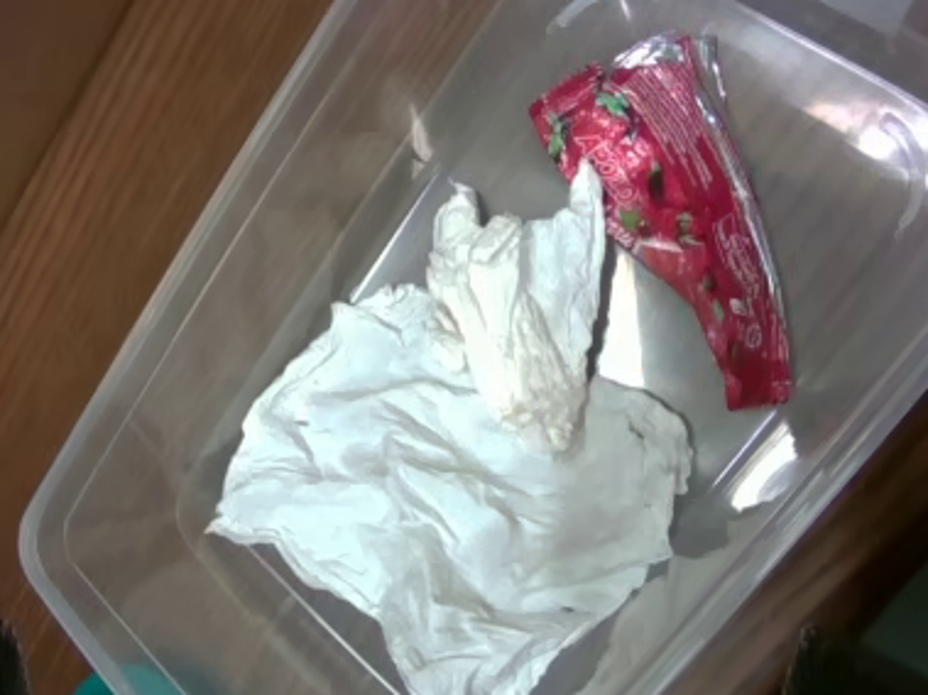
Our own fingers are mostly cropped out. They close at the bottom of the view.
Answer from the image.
Could you tell me the side and height adjustment to line the gripper up with the red wrapper in cm? Count right and down as positive.
=> [8, -4]
From the tips of the fingers, how far forward along the approach axis is the red wrapper in cm?
=> 23
